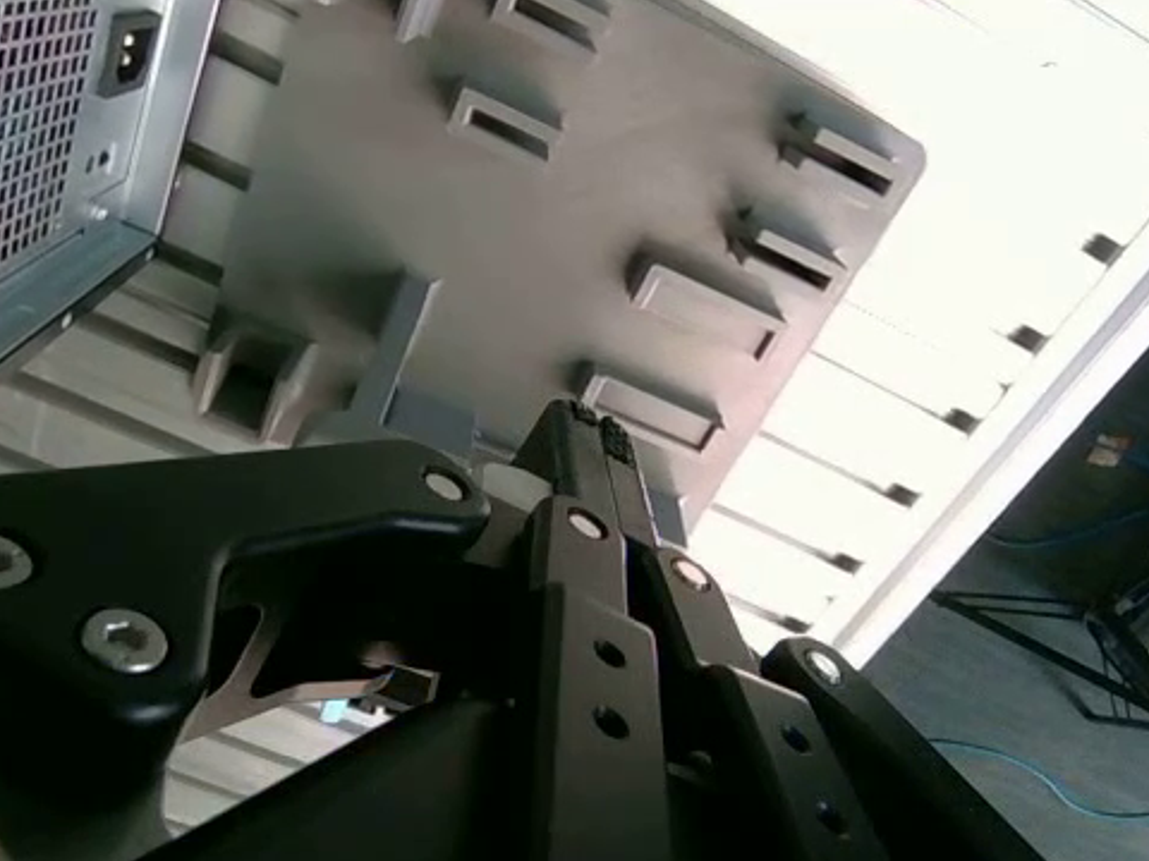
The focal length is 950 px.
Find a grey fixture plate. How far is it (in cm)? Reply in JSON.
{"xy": [657, 125], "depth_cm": 32.7}
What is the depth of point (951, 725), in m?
1.569
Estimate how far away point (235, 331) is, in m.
0.358
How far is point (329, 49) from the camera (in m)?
0.318
